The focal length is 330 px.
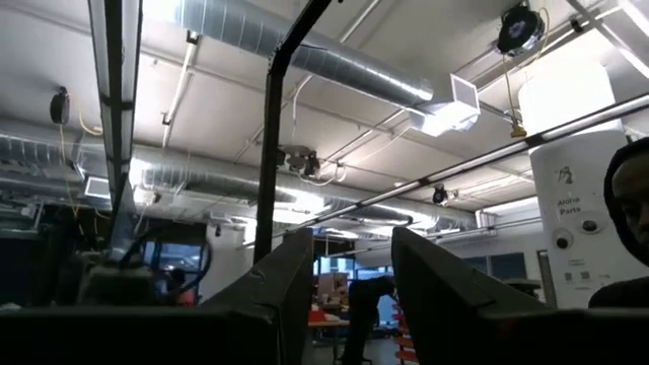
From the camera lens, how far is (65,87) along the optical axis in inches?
107.75

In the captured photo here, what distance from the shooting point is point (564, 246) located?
7.030ft

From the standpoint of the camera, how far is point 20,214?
4.438m

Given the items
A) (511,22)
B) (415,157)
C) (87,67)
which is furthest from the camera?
(415,157)

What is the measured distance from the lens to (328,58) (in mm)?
1855

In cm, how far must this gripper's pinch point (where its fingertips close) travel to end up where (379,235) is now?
484.0

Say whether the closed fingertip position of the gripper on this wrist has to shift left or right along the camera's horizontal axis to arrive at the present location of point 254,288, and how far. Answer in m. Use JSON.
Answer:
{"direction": "left", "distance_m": 0.025}

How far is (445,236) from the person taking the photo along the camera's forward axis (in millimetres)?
5037

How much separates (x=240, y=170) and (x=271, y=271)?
12.578 ft

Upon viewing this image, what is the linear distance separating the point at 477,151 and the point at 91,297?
3701 millimetres

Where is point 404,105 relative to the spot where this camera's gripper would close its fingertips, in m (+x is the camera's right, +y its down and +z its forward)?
(0.518, -0.568, 2.155)

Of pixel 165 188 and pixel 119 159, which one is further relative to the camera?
pixel 165 188

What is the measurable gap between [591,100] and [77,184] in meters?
4.893

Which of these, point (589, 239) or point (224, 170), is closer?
point (589, 239)

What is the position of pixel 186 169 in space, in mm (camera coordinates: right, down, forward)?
(-1508, -168, 3496)

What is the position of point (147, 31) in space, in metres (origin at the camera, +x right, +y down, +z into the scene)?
(-1.214, -1.037, 2.196)

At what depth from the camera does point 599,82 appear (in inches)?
86.28

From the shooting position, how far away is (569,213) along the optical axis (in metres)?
2.142

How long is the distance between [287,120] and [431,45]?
4.691ft

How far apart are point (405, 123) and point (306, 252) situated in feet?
10.302

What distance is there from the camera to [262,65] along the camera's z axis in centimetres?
243.5

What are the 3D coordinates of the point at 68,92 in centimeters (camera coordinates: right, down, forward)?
(-222.0, -79.5, 278.5)

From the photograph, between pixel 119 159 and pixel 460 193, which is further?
pixel 460 193

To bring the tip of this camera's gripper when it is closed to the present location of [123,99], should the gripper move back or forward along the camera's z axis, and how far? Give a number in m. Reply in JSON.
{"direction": "forward", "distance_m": 1.782}

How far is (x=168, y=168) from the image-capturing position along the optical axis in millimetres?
3431

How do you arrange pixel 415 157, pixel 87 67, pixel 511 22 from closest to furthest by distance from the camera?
pixel 511 22 → pixel 87 67 → pixel 415 157

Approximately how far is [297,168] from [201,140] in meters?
1.041
